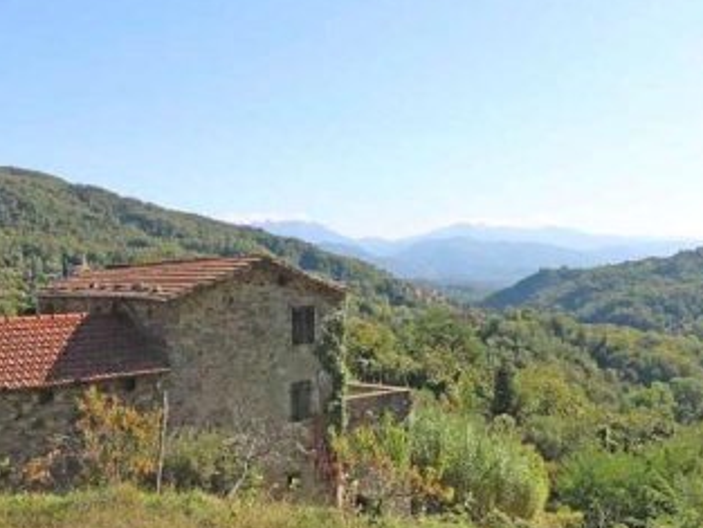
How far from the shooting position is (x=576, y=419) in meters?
50.1

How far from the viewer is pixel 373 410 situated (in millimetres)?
21948

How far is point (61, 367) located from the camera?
16556mm

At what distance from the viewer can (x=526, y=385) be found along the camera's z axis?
5533 centimetres

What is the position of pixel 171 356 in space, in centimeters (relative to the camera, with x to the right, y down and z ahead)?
(-367, 196, 1784)

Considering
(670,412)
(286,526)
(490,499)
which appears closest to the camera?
(286,526)

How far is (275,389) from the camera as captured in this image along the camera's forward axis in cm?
1912

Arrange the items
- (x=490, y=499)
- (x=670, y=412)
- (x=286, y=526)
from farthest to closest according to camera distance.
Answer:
1. (x=670, y=412)
2. (x=490, y=499)
3. (x=286, y=526)

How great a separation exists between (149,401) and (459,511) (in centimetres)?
748

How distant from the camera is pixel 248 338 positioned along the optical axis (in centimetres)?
1877

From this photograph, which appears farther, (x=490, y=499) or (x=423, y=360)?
(x=423, y=360)

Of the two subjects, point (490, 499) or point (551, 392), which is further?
point (551, 392)

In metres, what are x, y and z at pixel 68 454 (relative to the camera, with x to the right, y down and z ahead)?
(-5.26, 3.65, 16.36)

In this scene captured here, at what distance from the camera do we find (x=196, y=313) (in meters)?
18.1

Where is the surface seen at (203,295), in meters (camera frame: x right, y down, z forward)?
(-3.09, 0.70, 18.23)

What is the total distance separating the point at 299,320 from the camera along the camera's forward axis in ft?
64.4

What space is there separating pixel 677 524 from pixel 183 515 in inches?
311

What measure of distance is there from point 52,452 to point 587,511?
1508cm

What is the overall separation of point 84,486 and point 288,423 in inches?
193

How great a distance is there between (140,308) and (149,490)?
14.3 ft

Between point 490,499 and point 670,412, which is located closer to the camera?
point 490,499

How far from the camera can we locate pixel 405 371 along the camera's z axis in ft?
155

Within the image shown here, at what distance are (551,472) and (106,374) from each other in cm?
1947
